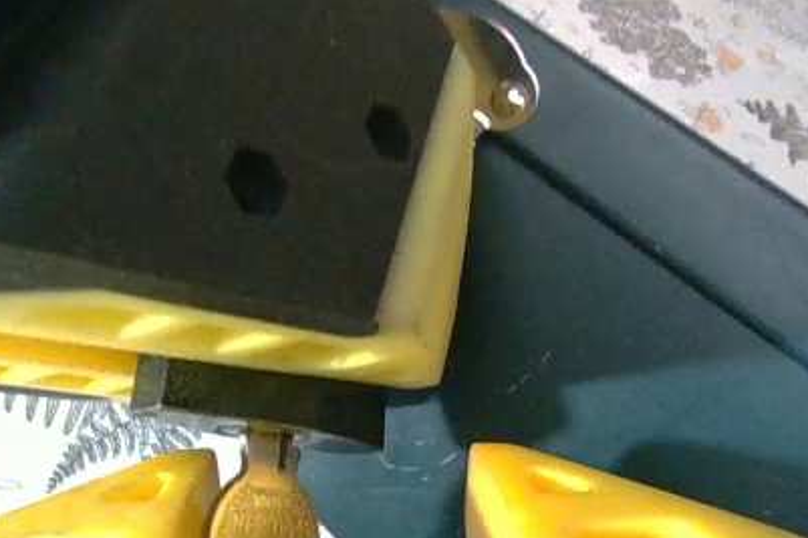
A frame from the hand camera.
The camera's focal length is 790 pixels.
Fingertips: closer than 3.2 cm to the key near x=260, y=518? yes
